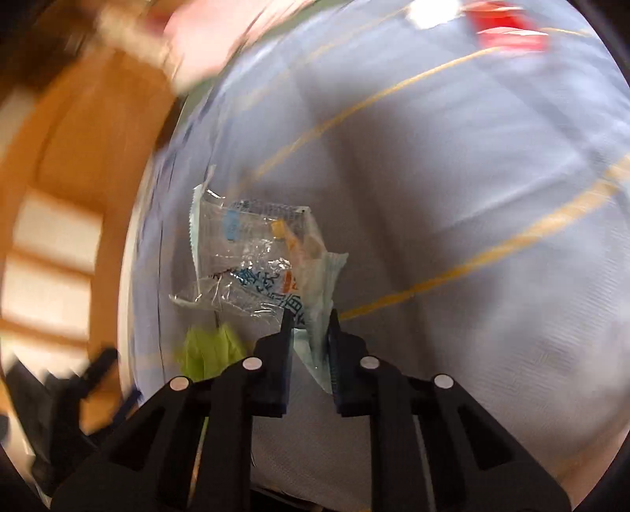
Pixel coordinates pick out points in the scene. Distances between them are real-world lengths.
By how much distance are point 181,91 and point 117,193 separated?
48.3 cm

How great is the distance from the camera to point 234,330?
0.20 metres

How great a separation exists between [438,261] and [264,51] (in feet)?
1.51

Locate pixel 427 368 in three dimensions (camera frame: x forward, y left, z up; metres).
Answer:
(0.110, -0.062, -0.061)

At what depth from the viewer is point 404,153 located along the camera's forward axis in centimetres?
14.6

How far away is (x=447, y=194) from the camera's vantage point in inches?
4.90

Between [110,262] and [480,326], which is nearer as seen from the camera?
[480,326]

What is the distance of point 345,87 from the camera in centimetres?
19.1

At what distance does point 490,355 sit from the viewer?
92 millimetres

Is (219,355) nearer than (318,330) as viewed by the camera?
No

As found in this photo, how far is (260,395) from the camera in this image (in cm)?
6.2

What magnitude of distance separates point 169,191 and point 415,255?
40.8 cm

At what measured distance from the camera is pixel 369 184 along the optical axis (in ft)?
0.51

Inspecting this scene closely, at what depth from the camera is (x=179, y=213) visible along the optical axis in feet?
1.03

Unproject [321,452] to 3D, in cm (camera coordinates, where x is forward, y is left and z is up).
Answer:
(12.7, -0.7, -13.6)

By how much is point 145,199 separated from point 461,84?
2.045 ft
